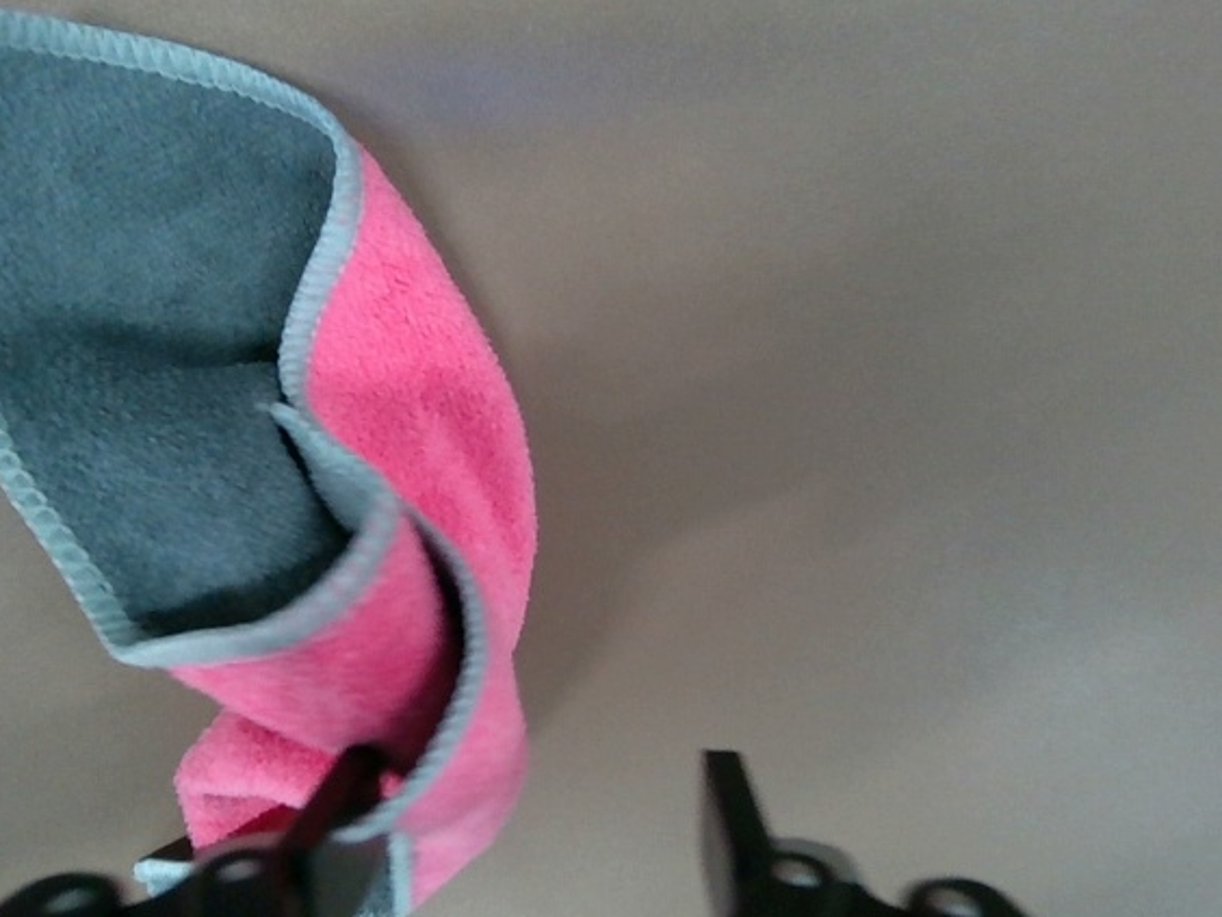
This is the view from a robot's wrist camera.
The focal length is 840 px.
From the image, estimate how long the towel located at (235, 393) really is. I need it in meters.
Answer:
0.181 m
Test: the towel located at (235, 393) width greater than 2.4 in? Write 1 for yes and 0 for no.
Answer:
1
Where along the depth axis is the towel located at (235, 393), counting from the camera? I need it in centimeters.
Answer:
16.8 cm
